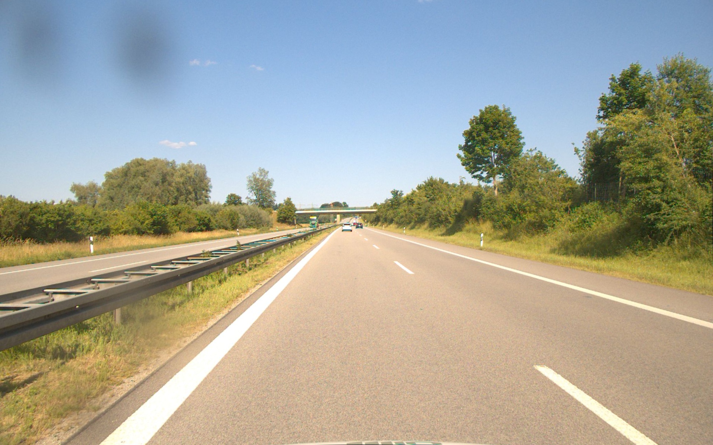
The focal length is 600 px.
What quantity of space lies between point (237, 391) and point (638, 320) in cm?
693

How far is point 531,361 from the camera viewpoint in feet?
22.1

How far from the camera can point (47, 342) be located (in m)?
6.90

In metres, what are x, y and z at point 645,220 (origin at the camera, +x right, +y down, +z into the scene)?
(11.77, 0.04, 24.91)

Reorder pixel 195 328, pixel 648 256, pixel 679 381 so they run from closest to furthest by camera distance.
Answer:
pixel 679 381
pixel 195 328
pixel 648 256

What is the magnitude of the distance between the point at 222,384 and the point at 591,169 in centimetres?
3646

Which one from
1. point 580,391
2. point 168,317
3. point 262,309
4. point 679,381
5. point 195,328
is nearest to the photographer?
point 580,391

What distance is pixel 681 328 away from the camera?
8998mm

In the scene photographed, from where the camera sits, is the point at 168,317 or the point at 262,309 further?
the point at 262,309

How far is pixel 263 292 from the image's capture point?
12993 mm

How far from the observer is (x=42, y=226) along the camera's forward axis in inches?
1867

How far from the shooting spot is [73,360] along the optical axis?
637 cm

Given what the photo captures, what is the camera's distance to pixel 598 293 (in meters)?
13.3

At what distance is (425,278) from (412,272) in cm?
217

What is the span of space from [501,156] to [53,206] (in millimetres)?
39000

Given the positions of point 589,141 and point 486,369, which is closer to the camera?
point 486,369

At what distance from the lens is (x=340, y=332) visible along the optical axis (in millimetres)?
8390

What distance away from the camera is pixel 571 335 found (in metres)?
8.28

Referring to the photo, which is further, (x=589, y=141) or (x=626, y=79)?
(x=589, y=141)

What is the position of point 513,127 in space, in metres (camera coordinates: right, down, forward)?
(13.73, -7.92, 54.36)

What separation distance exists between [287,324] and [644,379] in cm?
494

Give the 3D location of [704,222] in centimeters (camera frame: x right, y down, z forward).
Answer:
(1268, 12, 2221)

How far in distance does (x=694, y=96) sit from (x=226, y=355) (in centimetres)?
3211
